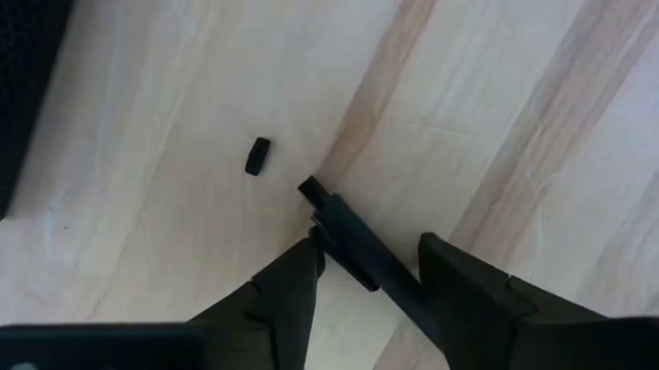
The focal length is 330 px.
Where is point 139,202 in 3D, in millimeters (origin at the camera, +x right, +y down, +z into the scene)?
(-61, 4, 105)

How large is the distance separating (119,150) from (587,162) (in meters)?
0.14

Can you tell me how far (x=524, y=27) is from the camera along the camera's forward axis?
9.3 centimetres

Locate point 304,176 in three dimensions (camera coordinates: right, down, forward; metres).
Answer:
(-0.008, -0.004, 0.102)

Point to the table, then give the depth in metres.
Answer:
(535, 122), 0.097 metres

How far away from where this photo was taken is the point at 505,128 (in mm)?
98

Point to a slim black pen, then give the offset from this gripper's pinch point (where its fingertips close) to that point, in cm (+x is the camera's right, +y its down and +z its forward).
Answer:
(345,231), offset (-0.6, -0.6, -1.0)

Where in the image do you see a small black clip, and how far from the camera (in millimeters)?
(257, 155), 99 millimeters

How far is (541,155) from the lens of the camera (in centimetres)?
9.9

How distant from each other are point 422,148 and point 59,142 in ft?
0.36

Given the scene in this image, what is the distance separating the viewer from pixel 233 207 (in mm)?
104

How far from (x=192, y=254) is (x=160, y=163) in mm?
30

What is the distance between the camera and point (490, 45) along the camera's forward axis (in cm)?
9.3

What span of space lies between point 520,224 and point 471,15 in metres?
0.06

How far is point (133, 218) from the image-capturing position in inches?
4.16

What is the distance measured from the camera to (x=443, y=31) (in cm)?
9.3

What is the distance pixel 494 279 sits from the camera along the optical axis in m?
0.07
